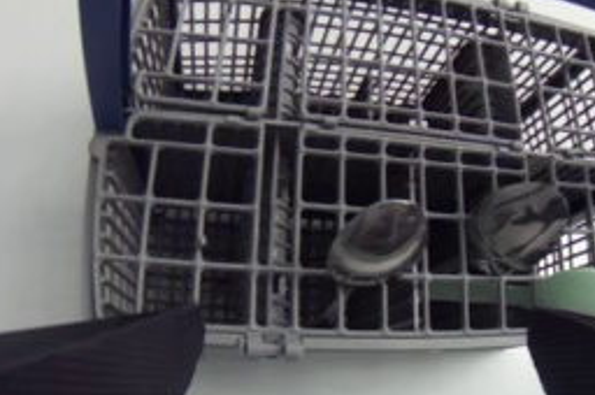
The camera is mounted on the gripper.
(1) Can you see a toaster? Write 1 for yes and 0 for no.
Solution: 0
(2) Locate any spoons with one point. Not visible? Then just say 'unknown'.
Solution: column 384, row 238
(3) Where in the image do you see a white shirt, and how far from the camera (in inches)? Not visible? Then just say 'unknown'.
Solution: unknown
